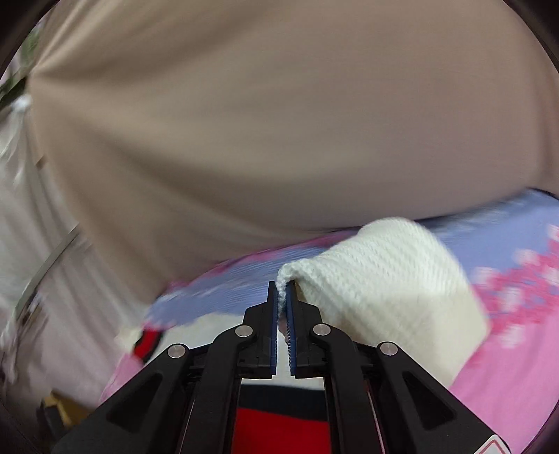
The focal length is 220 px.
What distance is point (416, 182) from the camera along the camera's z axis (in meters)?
0.261

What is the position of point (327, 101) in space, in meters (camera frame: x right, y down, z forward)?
(0.053, -0.154, 0.213)

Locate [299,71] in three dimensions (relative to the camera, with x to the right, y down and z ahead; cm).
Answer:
(2.1, -18.5, 19.3)

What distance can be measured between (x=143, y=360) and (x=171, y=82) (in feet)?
2.542

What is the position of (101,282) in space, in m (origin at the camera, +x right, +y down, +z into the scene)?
(-0.691, 0.186, 0.596)

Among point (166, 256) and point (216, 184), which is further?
point (166, 256)

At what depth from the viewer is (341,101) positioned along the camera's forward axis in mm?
208

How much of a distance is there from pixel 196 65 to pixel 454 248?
0.492 metres

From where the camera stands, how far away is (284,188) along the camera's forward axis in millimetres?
333

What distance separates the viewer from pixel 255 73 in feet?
0.681

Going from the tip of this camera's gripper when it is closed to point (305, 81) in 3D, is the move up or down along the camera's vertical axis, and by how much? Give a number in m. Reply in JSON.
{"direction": "up", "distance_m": 0.212}

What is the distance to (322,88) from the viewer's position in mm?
202

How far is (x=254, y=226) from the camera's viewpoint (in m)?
0.525

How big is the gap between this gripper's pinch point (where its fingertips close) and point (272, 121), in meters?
0.216

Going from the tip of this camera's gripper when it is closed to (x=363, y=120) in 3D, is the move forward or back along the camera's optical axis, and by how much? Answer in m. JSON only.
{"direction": "forward", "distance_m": 0.087}

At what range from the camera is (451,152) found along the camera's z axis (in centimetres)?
20.3

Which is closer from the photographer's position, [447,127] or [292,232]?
[447,127]

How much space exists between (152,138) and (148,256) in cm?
51.3

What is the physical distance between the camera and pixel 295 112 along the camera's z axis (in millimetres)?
233

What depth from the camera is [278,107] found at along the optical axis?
233mm

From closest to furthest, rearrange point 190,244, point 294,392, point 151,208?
point 294,392
point 151,208
point 190,244

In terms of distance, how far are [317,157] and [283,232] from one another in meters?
0.282

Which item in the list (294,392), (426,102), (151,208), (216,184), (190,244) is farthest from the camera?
(190,244)

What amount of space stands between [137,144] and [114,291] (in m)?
0.632

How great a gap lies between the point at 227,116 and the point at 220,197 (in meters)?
0.193

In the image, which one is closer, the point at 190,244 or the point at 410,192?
the point at 410,192

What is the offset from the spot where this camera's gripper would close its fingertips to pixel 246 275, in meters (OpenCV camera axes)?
(-0.099, 0.082, 0.471)
